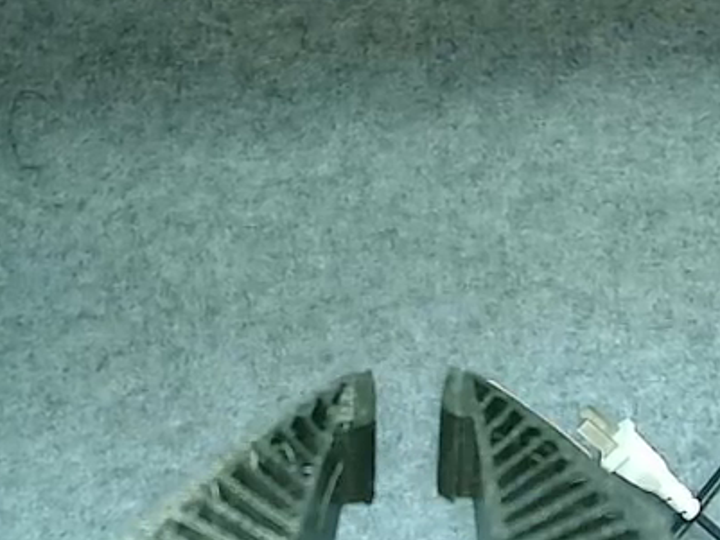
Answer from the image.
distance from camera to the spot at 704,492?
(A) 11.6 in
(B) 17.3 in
(A)

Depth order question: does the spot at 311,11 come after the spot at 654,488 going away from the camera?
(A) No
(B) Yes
(B)

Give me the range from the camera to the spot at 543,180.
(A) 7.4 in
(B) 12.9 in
(B)

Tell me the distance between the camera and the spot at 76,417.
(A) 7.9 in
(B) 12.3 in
(B)

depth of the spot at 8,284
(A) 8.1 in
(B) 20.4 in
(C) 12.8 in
(C)

